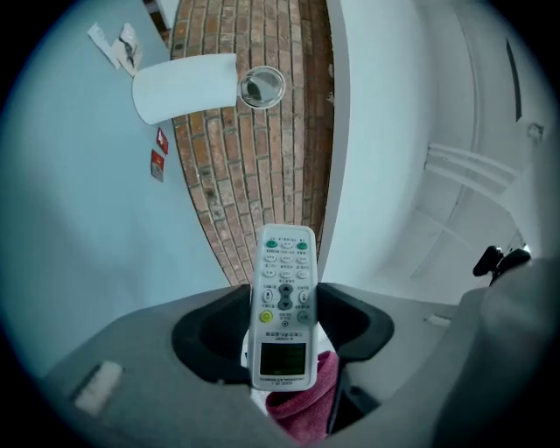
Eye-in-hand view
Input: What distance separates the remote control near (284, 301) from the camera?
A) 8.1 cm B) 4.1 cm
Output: A)
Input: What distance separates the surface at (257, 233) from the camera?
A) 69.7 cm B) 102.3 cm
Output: A)
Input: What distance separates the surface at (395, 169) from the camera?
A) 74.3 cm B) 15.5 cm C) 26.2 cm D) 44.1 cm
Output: A)
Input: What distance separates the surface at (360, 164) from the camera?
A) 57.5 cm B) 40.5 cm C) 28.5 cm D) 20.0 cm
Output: A)
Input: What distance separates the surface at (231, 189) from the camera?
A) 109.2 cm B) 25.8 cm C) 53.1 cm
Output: C)
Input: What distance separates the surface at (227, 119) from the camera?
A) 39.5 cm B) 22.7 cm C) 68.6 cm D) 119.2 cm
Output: A)
